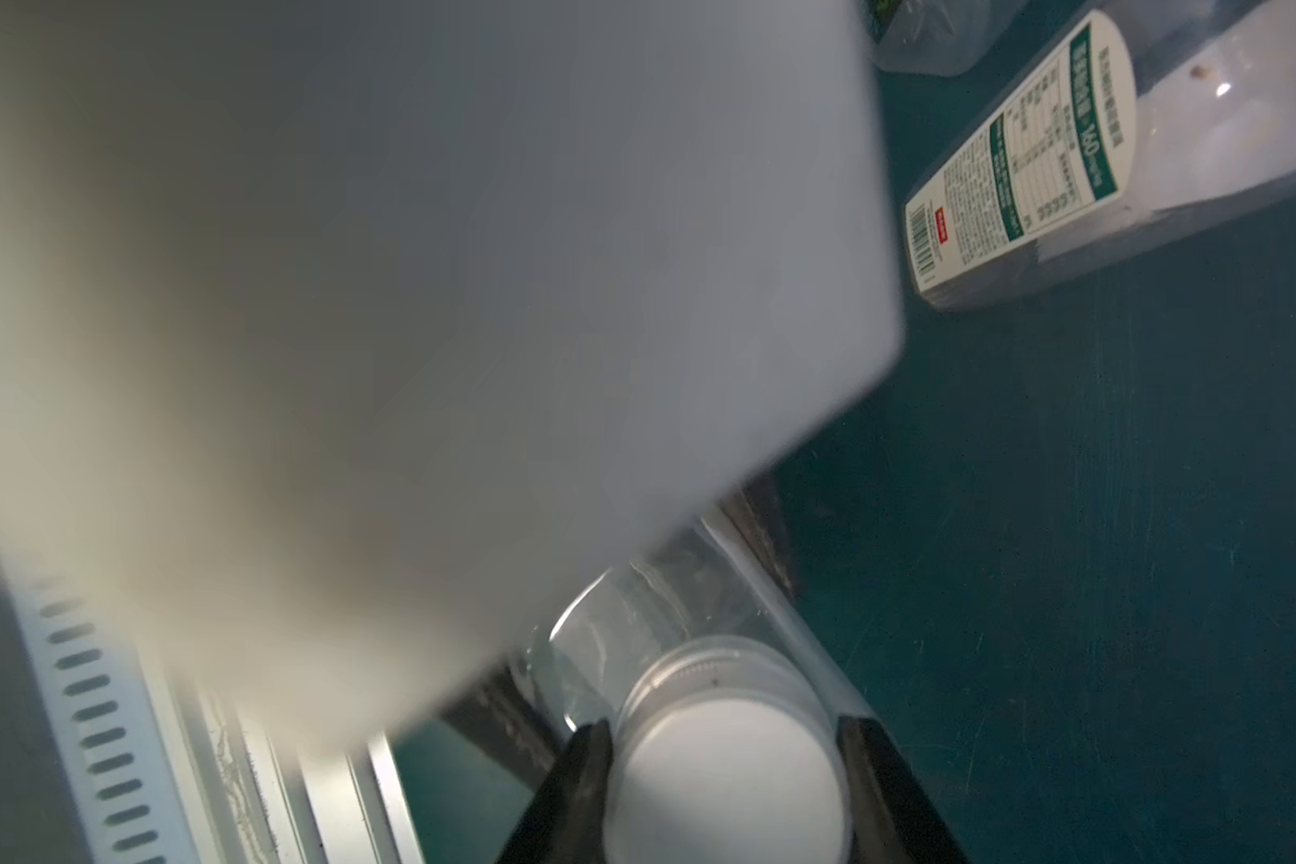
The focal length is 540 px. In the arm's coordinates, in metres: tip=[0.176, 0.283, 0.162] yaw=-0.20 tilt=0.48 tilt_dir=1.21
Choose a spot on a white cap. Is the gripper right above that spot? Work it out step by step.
White cap: at (730, 805)
Where the gripper would land: (710, 756)
Offset right in the picture: about 0.002 m
Offset up in the picture: about 0.001 m
Picture right, in the arm's axes = (cos(yaw), sin(yaw)) = (cos(-0.20), sin(-0.20)) = (0.980, -0.199)
Picture up, in the arm's axes = (-sin(yaw), cos(yaw)) = (0.199, 0.980)
Move = offset right * picture right + offset up * picture up = 0.002 * (0.980, -0.199) + 0.001 * (0.199, 0.980) = (0.002, 0.001) m
Goal = tip + move = (0.176, 0.283) + (0.002, 0.001) = (0.178, 0.284) m
Distance to move = sqrt(0.002^2 + 0.001^2) = 0.002 m
Lined up (within 0.02 m)? 0.002 < 0.02, so yes
